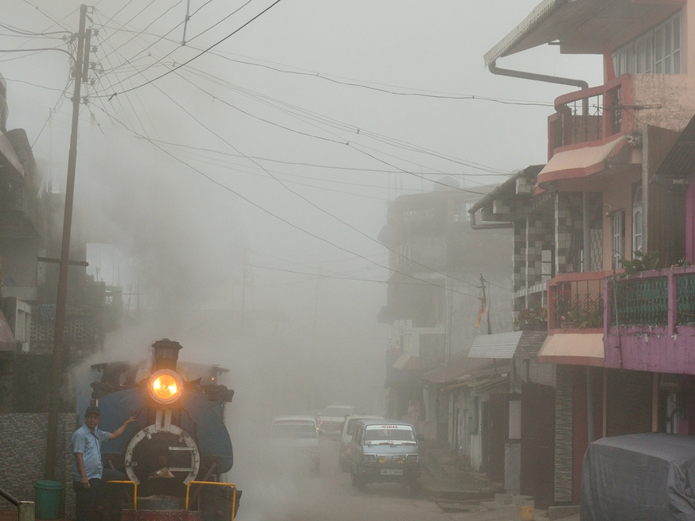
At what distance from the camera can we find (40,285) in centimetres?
3646

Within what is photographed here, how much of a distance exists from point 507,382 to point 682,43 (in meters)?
13.9

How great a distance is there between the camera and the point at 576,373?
25939 millimetres

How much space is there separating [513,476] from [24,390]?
12.9 meters

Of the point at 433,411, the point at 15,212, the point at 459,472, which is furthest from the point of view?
the point at 433,411

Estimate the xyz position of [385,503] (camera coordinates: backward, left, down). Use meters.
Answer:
(-29.41, -0.95, 5.99)

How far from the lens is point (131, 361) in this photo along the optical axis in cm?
2253

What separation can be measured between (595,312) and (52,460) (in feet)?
35.2

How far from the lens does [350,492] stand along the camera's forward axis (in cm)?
3173

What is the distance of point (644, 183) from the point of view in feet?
64.6

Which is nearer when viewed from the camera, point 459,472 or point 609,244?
point 609,244

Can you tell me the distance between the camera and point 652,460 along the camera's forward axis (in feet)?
53.1

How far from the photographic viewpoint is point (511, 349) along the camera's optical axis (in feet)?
88.5

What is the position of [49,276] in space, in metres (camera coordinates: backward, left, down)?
(-37.61, 9.41, 0.49)

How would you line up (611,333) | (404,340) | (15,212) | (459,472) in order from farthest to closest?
(404,340)
(459,472)
(15,212)
(611,333)

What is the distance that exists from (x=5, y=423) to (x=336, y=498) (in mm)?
9999

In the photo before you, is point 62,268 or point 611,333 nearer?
point 611,333

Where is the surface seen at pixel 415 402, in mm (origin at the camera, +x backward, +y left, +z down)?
(-53877, -3126, 6468)

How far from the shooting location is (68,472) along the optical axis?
75.8 feet

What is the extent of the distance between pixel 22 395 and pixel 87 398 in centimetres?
244

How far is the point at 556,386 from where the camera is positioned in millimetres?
26639

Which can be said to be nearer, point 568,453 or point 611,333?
point 611,333

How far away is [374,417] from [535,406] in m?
7.19
